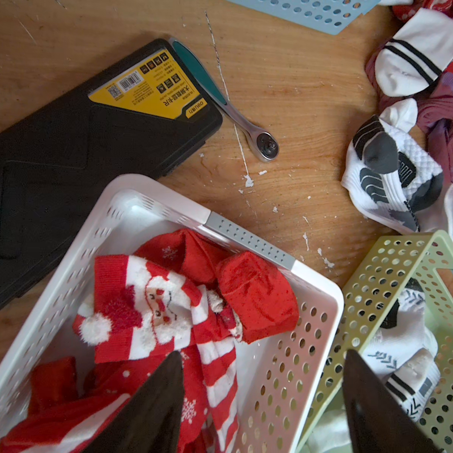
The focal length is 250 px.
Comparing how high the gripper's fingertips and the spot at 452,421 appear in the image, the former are higher.
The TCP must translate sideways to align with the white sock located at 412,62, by 20cm to the right.
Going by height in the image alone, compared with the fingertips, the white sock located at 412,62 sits higher.
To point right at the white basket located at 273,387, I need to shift 1cm to the right and 16cm down.
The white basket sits 25cm from the camera.
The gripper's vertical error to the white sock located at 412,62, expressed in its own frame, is 11cm up.
